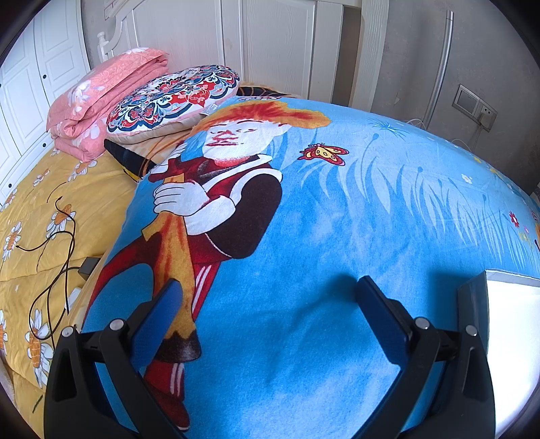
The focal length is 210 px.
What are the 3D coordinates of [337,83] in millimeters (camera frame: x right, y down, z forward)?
(207, -421, 508)

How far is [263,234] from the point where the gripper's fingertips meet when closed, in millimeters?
28

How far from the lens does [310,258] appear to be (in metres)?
0.123

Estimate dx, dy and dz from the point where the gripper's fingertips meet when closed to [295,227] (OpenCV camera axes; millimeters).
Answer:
(17, -31, 4)

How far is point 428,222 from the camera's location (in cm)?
13.8

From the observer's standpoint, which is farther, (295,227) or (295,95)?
(295,95)

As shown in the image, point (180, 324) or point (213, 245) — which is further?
point (213, 245)

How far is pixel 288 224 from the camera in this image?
13.6cm

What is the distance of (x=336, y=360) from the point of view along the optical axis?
8.8 centimetres

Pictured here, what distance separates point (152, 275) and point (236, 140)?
0.137m

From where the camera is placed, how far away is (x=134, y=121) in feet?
1.076

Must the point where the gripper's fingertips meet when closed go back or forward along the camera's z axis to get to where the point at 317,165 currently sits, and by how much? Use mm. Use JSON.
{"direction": "forward", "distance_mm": 37}

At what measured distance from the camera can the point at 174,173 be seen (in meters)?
0.164

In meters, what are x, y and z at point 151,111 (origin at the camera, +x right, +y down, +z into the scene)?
(-0.241, -0.227, 0.333)

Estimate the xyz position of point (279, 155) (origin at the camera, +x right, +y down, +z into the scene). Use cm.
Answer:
(0.8, -5.8, 17.4)

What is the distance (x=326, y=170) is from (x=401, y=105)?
0.574 meters

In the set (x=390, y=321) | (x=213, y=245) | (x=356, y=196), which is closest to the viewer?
(x=390, y=321)

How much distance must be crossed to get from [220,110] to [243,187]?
0.495 feet

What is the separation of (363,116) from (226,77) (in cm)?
34.6

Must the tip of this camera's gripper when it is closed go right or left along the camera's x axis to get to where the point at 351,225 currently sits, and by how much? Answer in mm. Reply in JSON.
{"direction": "right", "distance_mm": 57}

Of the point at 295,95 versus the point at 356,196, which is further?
the point at 295,95

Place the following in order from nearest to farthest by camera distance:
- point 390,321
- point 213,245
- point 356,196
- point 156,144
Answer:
point 390,321
point 213,245
point 356,196
point 156,144

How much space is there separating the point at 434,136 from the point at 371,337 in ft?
1.015

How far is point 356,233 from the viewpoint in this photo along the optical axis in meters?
0.132

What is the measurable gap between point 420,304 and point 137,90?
691 millimetres

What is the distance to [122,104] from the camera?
35.1cm

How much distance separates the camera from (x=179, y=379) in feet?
0.266
